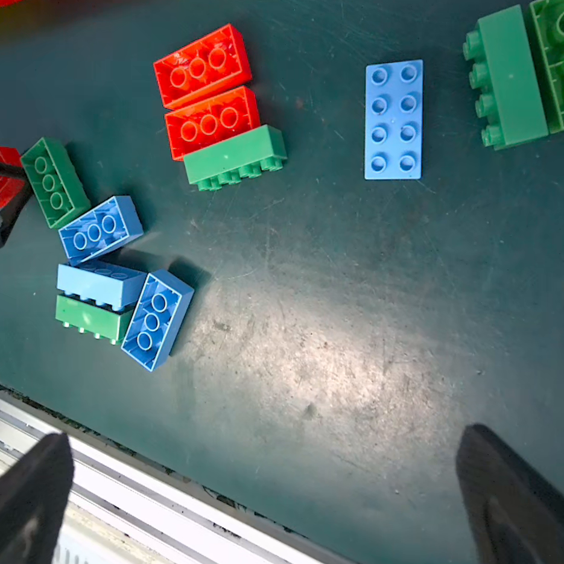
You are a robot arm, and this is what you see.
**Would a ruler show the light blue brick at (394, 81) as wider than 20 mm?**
Yes

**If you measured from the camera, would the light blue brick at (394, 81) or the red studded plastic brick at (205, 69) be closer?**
The light blue brick

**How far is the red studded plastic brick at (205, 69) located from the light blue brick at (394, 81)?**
123 mm

